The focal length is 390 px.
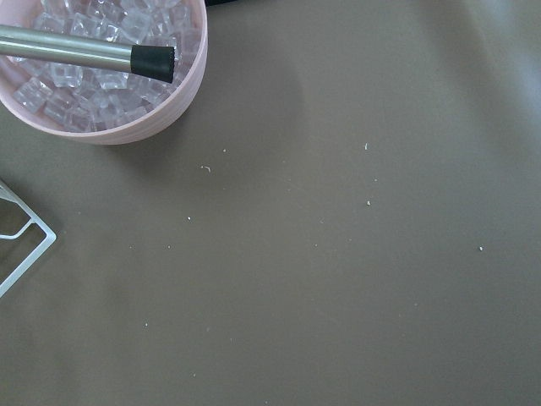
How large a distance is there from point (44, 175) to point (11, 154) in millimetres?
47

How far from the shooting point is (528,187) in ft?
1.269

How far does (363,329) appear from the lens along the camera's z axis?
0.367 meters

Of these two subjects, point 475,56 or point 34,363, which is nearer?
point 34,363

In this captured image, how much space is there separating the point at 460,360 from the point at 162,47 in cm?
38.7

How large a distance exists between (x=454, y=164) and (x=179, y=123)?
0.941ft

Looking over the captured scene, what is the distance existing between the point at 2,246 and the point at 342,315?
1.146ft

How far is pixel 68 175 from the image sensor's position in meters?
0.414

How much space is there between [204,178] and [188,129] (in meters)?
0.057

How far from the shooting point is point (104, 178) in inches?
16.20

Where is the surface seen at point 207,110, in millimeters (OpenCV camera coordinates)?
(-68, -102, 422)

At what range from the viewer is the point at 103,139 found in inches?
13.27

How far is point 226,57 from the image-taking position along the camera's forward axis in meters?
0.435

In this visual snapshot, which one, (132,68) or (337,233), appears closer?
(132,68)

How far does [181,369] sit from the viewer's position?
1.207ft

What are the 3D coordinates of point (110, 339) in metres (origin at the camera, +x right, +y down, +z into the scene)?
(-0.154, 0.129, 0.377)

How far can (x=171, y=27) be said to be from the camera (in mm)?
379

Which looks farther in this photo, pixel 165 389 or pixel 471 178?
pixel 471 178

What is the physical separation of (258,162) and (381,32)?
0.655 feet

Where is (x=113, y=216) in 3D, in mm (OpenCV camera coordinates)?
(-161, 12, 402)

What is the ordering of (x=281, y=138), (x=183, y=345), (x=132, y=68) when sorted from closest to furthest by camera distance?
1. (x=132, y=68)
2. (x=183, y=345)
3. (x=281, y=138)

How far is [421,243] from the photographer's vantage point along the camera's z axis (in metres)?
0.381

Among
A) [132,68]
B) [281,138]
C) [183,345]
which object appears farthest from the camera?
[281,138]
